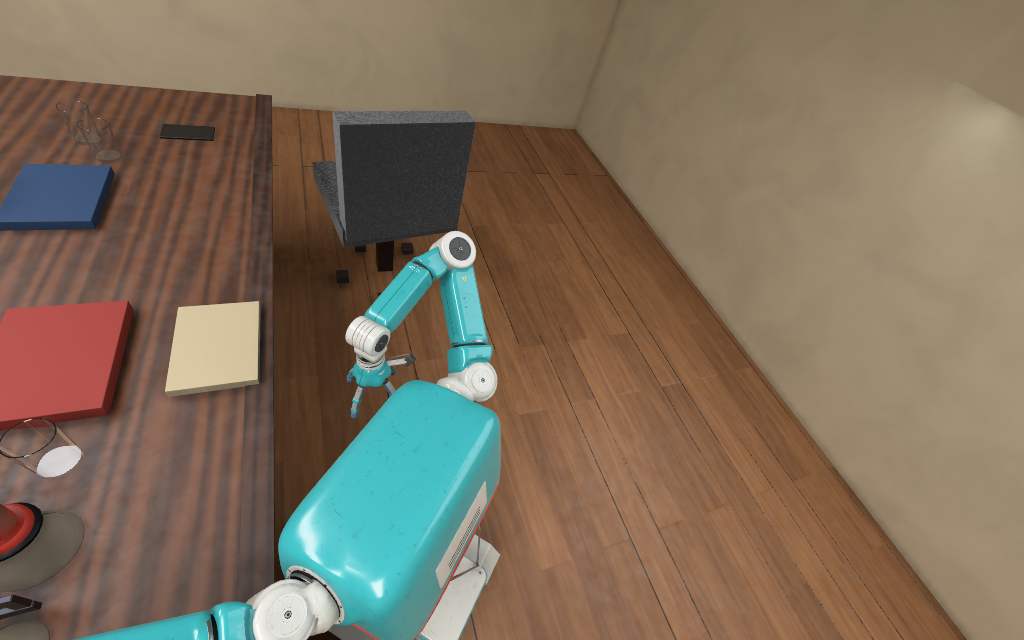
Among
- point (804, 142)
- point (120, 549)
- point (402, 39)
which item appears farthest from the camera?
point (402, 39)

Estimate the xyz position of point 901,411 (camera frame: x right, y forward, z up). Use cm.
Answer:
(176.9, 197.2, -41.5)

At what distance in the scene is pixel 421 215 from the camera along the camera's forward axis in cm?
186.3

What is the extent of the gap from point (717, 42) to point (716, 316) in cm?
168.7

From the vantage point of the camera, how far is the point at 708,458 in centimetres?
212.0

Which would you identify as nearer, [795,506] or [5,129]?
[5,129]

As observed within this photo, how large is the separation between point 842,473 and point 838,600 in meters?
0.66

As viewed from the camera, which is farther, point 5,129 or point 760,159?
point 760,159

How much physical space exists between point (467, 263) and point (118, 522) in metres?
0.84

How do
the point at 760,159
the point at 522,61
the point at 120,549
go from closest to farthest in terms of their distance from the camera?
the point at 120,549, the point at 760,159, the point at 522,61

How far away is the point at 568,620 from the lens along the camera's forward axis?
5.058ft

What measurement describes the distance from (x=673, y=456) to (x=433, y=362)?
1238 millimetres

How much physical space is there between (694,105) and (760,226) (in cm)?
96.8

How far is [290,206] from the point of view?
256.9cm

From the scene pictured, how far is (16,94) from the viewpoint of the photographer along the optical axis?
1.50m

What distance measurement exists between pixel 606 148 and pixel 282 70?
255.2 centimetres

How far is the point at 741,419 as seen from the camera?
232.9 centimetres

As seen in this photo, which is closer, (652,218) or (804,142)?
(804,142)

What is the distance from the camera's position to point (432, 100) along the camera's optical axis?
3.54 metres

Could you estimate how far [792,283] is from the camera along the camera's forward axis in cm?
237.7

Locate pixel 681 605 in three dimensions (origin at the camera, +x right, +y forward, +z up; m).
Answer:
(0.649, 1.661, -1.092)

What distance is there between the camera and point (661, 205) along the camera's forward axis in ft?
10.60

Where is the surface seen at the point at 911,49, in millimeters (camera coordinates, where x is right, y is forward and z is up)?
(1666, 1811, 1128)
